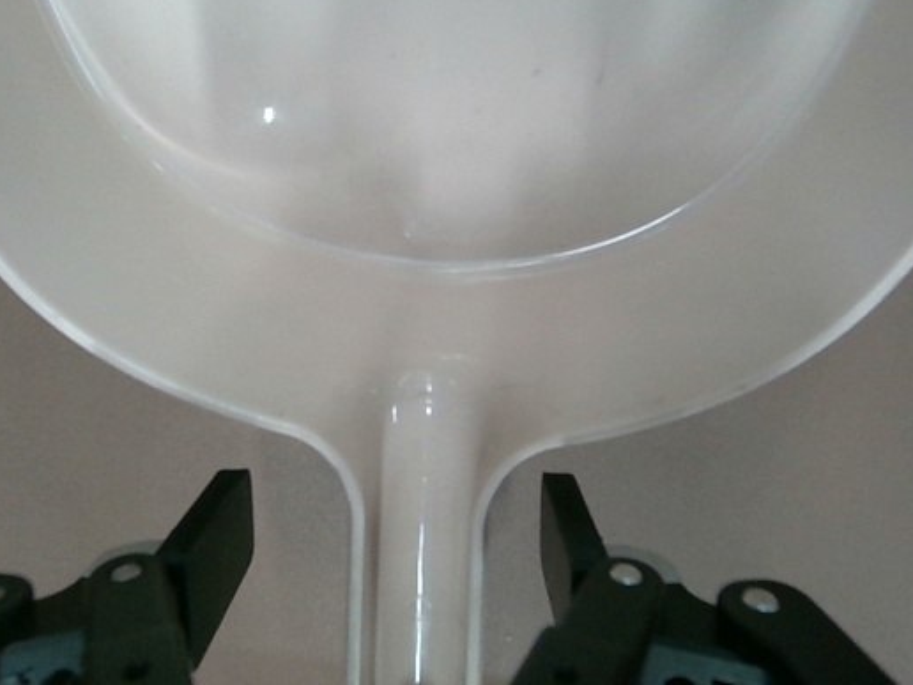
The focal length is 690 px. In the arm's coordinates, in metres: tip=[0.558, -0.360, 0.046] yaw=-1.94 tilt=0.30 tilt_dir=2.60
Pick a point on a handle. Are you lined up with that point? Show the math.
Handle: at (423, 579)
Spot straight below the gripper: (394, 527)
Gap right in the image ≈ 0.008 m
Gap up in the image ≈ 0.003 m
Image right, in the arm's axes = (cos(yaw), sin(yaw)) = (cos(-1.94), sin(-1.94)) = (-0.361, -0.933)
Image up, in the arm's axes = (-sin(yaw), cos(yaw)) = (0.933, -0.361)
Move = gap right * image right + gap up * image up = 0.008 * (-0.361, -0.933) + 0.003 * (0.933, -0.361) = (0.000, -0.009) m
Target = tip + move = (0.558, -0.360) + (0.000, -0.009) = (0.558, -0.369) m
Length of the move = sqrt(0.000^2 + (-0.009)^2) = 0.009 m
Lined up (within 0.02 m)? 0.009 < 0.02, so yes
